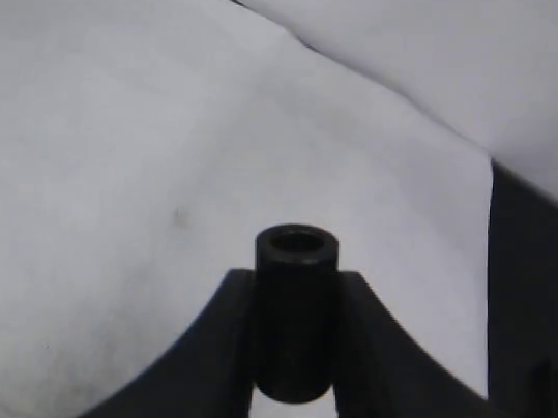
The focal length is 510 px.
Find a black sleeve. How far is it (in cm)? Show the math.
Position in the image: (295, 321)
Edge pixels: (290, 402), (300, 225)
Size in the image = sqrt((300 - 290)**2 + (402 - 225)**2) = 177 px
Physical size ~ 3.6 cm
Distance = focal length * physical size / size in the image = 510 * 3.6 / 177 = 10.4 cm
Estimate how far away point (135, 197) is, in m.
0.408
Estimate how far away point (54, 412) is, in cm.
28.9
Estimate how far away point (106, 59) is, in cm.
50.1
